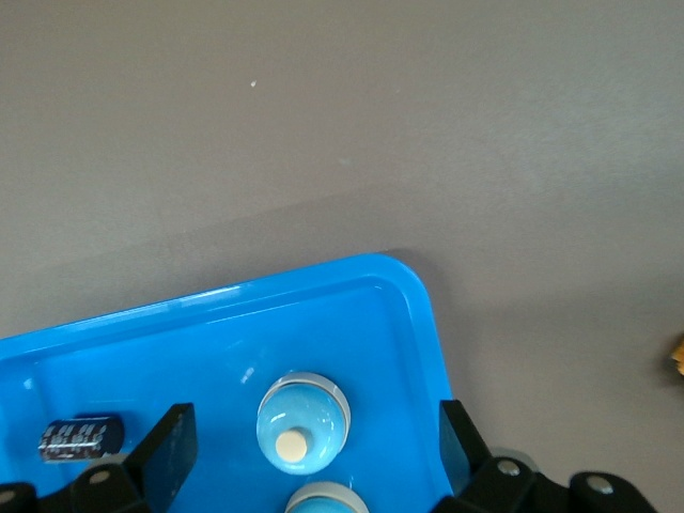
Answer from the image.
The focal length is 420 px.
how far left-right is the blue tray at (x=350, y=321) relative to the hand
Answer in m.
0.016 m right

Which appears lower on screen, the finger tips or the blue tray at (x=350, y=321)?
the finger tips

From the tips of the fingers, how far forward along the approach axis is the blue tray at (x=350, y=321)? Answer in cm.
12.2 cm

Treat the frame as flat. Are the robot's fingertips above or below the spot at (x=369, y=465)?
above

